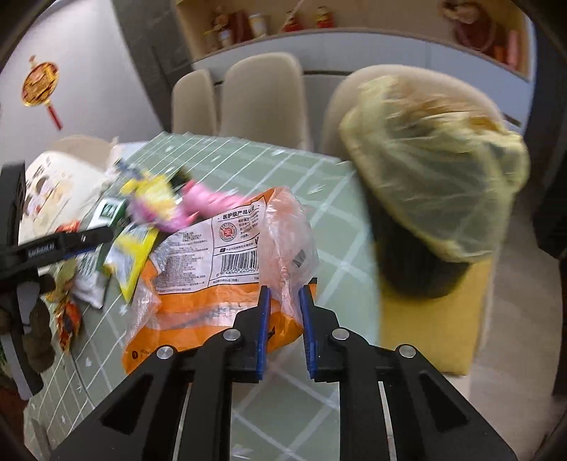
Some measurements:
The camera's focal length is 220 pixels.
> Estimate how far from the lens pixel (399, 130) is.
17.5 centimetres.
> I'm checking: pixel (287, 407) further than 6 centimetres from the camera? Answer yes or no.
Yes.
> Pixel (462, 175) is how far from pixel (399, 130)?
7.6 centimetres.
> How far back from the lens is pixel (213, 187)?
28.9 centimetres.
